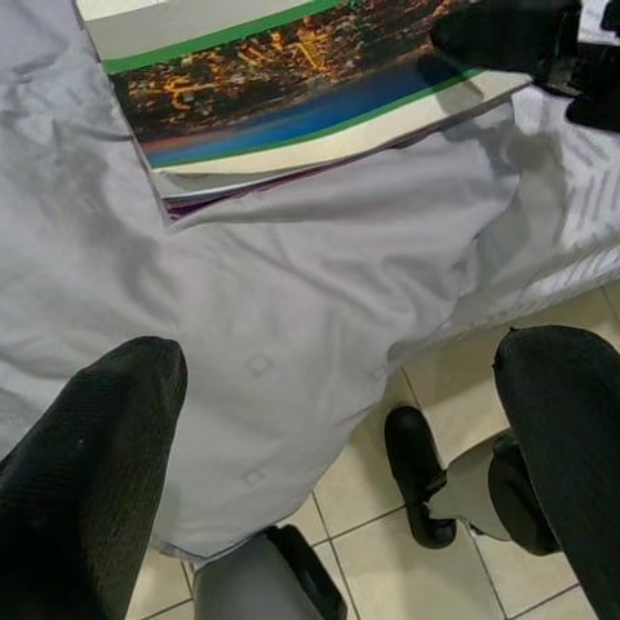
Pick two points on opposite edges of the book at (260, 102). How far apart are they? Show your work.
Real size ~ 19.5 cm
Edge pixels: (120, 102), (488, 102)
Size in pixels = 488 - 120 = 368 px
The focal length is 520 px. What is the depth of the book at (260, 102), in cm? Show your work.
Distance from the camera = focal length * real size / size in pixels = 520 * 19.5 / 368 = 27.6 cm
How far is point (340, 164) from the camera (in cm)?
26.8
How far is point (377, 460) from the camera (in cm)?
74.8
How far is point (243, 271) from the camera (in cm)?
24.6
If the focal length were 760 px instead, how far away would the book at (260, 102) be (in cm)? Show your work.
Distance from the camera = focal length * real size / size in pixels = 760 * 19.5 / 368 = 40.3 cm
